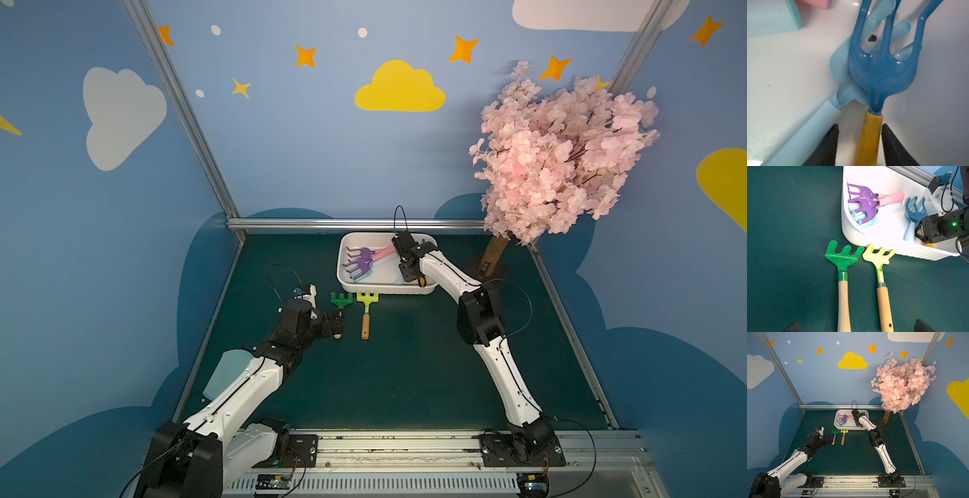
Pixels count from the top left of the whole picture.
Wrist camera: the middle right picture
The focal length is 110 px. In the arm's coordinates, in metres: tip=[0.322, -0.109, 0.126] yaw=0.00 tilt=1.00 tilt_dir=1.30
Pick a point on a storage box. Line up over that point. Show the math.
Storage box: pixel (891, 243)
Where the gripper would land: (831, 315)
Offset right in the image ≈ 0.103 m
Offset up in the image ≈ 0.126 m
Image right, in the arm's axes = (cos(yaw), sin(yaw)) = (cos(0.00), sin(0.00)) = (1.000, 0.000)
Image up, in the arm's axes = (-sin(yaw), cos(yaw)) = (0.000, 1.000)
Move = offset right * image right + offset up * image up = 0.103 * (1.000, 0.000) + 0.126 * (0.000, 1.000) = (0.103, 0.126) m
Target = tip + move = (0.322, -0.109) + (0.103, 0.126) = (0.425, 0.017) m
Distance to move = sqrt(0.103^2 + 0.126^2) = 0.163 m
Lined up to begin with (within 0.02 m)? 0.163 >= 0.02, so no
